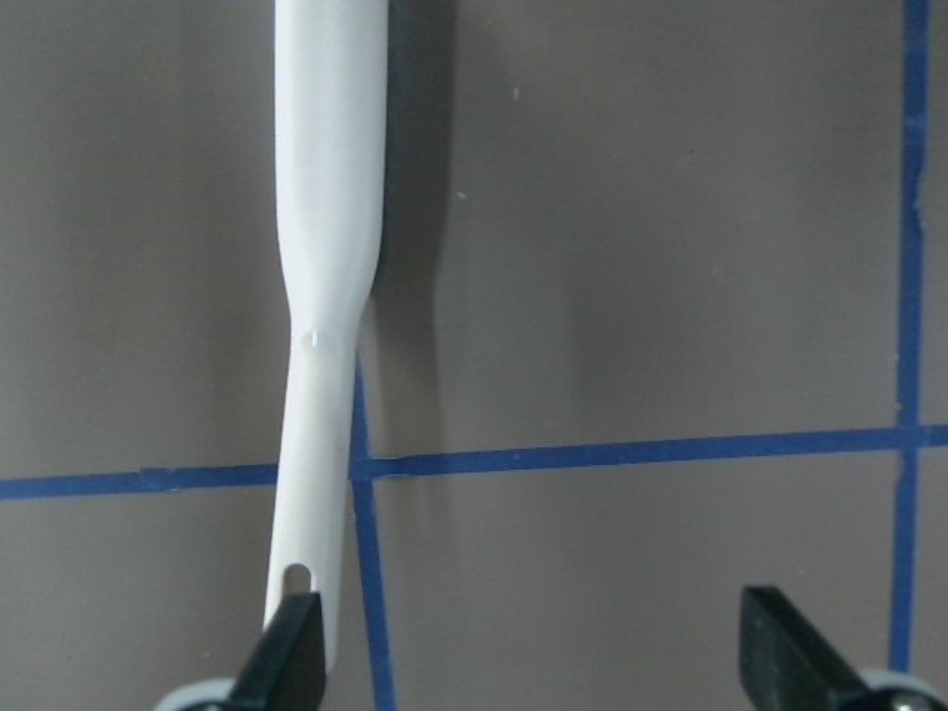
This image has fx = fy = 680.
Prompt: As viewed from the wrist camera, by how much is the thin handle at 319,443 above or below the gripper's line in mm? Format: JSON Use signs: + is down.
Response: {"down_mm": -19}

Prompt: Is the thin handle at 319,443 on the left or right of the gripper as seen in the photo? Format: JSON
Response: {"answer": "left"}

